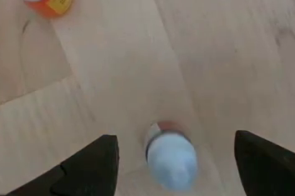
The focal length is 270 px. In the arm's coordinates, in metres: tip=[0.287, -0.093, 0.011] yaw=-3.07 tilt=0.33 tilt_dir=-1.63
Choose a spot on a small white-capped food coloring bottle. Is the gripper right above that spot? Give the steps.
Small white-capped food coloring bottle: at (171, 157)
Spot straight below the gripper: (178, 140)
Error right in the image: about -0.005 m
Error up in the image: about -0.002 m
Image right, in the arm's axes = (cos(yaw), sin(yaw)) = (cos(-3.07), sin(-3.07)) = (-0.997, -0.072)
Image up, in the arm's axes = (-sin(yaw), cos(yaw)) = (0.072, -0.997)
Move = error right * image right + error up * image up = -0.005 * (-0.997, -0.072) + (-0.002) * (0.072, -0.997) = (0.005, 0.002) m
Goal = tip + move = (0.287, -0.093) + (0.005, 0.002) = (0.292, -0.091) m
Distance to move = sqrt(0.005^2 + 0.002^2) = 0.005 m
Lined up (within 0.02 m)? 0.005 < 0.02, so yes
